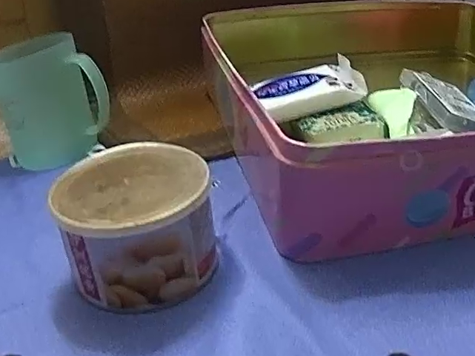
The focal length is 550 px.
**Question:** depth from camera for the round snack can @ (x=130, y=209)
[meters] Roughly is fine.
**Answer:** Approximately 0.25 m.

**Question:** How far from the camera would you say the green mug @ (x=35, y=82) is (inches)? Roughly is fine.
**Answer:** The depth is 15 in.

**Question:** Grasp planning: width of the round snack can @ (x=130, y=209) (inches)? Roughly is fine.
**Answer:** Something like 3 in.

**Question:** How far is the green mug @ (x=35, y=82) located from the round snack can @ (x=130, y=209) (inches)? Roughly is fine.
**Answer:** Just about 8 in.

